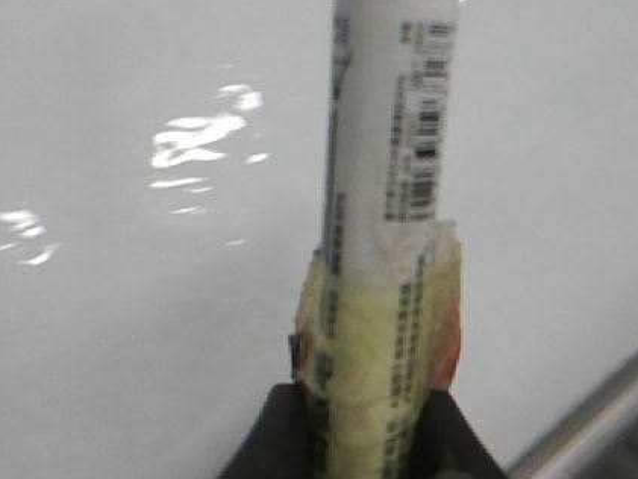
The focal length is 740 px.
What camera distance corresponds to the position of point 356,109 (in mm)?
90

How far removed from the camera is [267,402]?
108mm

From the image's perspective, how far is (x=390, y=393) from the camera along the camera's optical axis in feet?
0.33

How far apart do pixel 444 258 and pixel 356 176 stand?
0.02m

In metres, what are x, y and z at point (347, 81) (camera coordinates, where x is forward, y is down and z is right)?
(0.090, -0.019, 0.003)

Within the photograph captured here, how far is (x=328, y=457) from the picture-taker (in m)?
0.10

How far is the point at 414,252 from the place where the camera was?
0.315 ft

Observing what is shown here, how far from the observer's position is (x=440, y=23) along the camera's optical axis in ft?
0.29

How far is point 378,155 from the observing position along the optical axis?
0.09 meters

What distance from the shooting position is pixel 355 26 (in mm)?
88

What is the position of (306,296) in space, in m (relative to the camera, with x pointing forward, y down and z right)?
(0.107, 0.008, -0.002)

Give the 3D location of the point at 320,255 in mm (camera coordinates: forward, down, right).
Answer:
(103, 2, 0)

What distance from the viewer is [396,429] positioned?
0.338 feet

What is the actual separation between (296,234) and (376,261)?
0.385 ft
